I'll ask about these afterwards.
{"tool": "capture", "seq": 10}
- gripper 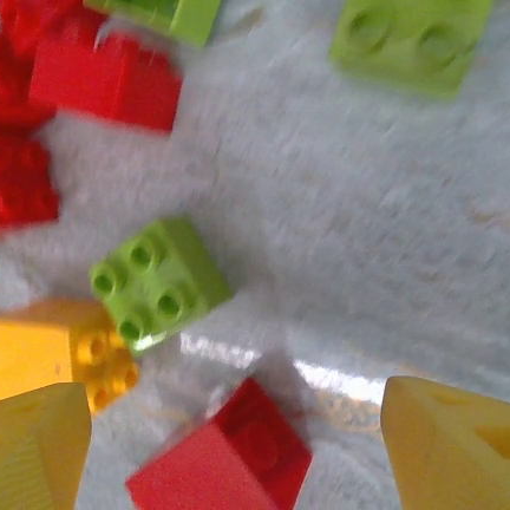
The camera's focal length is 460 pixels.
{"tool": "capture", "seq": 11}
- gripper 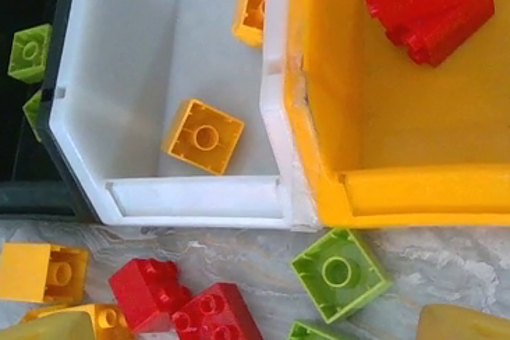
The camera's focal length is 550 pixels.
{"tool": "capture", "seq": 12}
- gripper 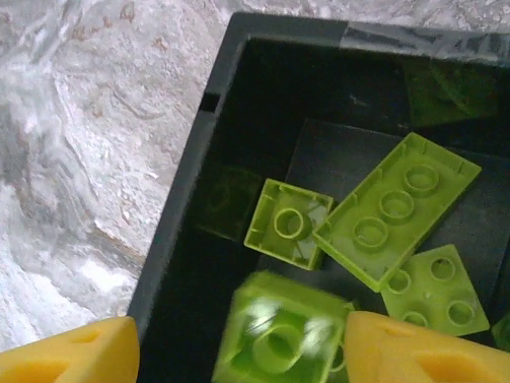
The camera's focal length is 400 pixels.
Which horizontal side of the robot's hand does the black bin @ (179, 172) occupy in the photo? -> Left
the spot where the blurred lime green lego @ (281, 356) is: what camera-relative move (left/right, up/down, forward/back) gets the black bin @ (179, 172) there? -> Right: 35 mm, down: 63 mm and forward: 0 mm
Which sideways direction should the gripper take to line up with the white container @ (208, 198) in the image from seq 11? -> Left
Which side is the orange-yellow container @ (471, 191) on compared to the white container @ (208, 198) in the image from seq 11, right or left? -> Right
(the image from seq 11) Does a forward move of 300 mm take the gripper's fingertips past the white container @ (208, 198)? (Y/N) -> Y
